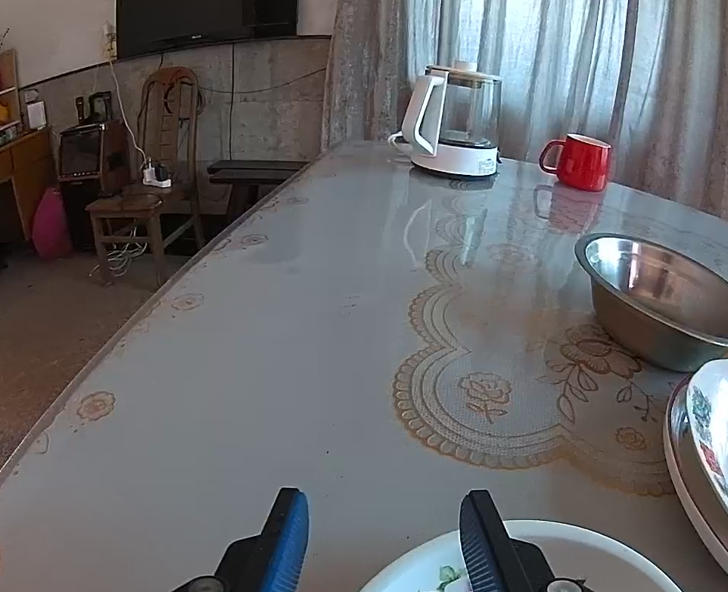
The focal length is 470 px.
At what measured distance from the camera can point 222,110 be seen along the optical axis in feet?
6.717

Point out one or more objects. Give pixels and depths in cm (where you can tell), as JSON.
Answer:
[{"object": "red mug", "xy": [578, 160], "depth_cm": 69.8}, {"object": "glass-topped table", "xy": [272, 341]}, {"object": "white electric kettle", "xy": [453, 121], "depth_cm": 64.1}]

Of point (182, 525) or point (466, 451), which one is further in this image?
point (466, 451)

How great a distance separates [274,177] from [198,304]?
1615mm

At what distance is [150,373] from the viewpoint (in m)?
0.272

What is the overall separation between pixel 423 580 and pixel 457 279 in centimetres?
27.9

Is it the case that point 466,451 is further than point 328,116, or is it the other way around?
point 328,116

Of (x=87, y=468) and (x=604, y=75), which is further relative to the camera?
(x=604, y=75)

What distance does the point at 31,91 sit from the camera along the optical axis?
2.123m

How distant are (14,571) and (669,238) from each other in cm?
77.4

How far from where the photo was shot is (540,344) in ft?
1.036

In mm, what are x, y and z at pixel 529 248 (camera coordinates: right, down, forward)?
(172, -54, 467)

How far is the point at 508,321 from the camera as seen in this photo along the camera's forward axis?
340 millimetres

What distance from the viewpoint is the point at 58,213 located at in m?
2.153

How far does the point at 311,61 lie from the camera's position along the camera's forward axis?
6.119 feet

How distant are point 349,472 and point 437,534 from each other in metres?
0.054

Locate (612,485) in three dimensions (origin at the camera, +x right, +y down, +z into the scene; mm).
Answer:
(133, 96, 207)

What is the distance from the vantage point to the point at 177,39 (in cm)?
186.8
